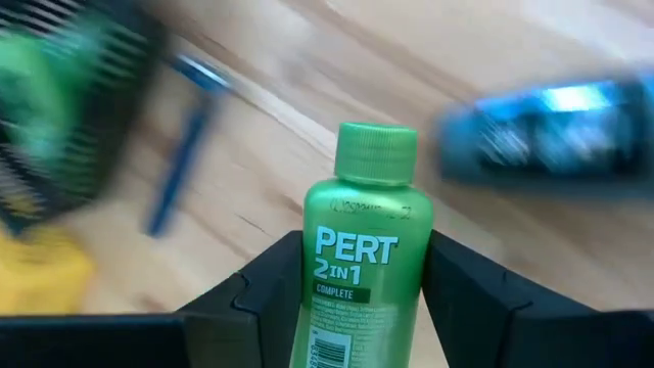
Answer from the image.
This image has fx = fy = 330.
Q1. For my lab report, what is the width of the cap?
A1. 2.1 centimetres

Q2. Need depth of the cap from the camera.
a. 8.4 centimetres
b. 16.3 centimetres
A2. a

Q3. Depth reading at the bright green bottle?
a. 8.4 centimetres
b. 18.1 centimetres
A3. a

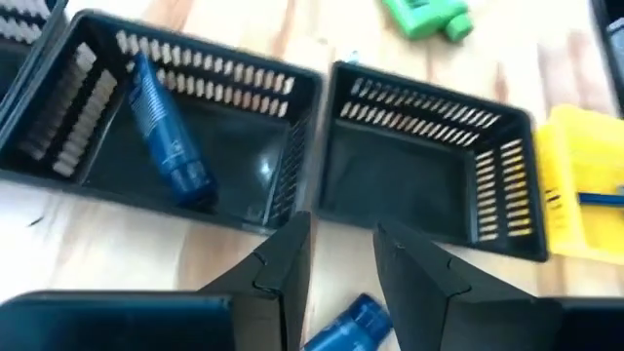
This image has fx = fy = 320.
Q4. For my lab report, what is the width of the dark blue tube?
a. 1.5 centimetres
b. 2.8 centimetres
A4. b

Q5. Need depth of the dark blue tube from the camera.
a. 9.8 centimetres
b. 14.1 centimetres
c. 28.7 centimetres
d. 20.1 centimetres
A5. d

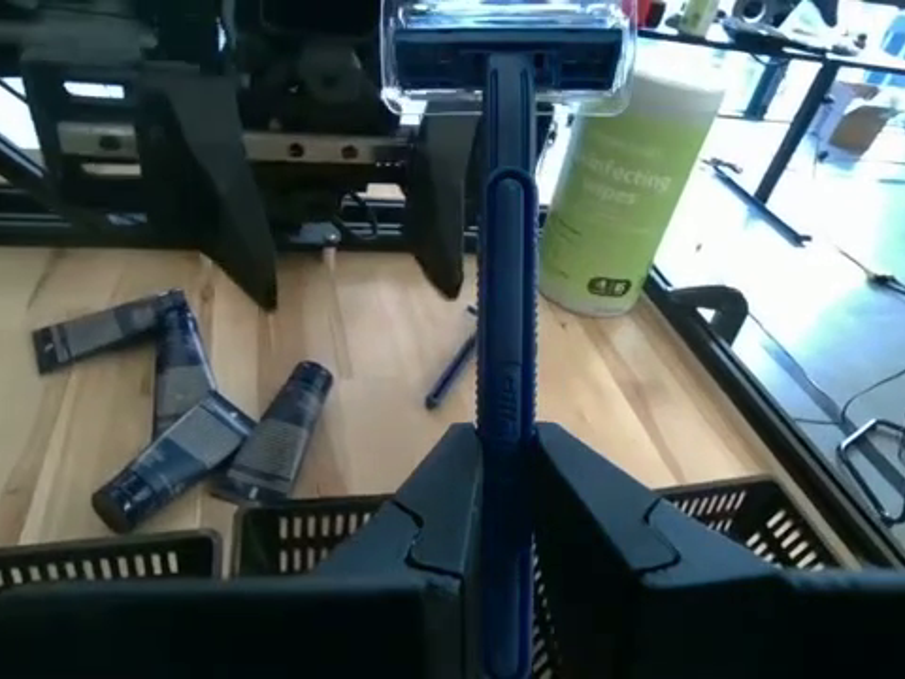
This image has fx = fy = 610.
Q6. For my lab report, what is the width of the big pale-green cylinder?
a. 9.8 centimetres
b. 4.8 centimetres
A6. a

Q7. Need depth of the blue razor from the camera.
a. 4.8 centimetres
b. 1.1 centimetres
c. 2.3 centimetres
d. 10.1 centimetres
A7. d

